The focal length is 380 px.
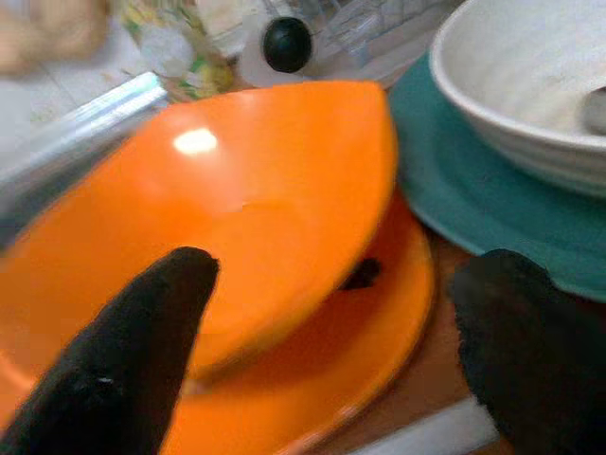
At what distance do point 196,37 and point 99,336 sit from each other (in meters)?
0.433

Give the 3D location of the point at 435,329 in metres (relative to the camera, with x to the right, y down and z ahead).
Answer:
(0.052, 0.042, 0.149)

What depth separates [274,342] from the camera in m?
0.118

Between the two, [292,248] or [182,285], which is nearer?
[182,285]

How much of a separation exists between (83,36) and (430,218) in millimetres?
529

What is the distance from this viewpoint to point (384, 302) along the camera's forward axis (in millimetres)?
154

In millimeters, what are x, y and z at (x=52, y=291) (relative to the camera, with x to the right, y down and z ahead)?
(-126, 35, 191)

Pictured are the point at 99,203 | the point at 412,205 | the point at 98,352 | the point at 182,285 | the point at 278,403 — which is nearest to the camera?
the point at 98,352

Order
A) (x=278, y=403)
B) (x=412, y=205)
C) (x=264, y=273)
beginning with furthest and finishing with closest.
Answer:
1. (x=264, y=273)
2. (x=412, y=205)
3. (x=278, y=403)

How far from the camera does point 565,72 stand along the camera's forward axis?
18.4 centimetres

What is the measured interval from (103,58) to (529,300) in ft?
1.981

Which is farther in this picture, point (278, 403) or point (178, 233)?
point (178, 233)

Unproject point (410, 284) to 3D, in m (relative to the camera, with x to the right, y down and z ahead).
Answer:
(0.044, 0.025, 0.155)

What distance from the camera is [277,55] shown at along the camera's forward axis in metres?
0.335

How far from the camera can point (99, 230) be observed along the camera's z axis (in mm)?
226

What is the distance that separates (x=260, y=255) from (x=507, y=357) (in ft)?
0.488

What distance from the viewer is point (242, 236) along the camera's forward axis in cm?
22.5

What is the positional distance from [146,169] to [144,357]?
0.680 ft

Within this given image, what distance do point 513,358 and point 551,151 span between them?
66 mm

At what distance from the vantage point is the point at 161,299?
2.83 inches

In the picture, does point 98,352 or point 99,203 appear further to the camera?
point 99,203

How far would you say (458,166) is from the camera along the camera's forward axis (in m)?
0.183

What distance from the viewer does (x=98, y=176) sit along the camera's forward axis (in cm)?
24.1
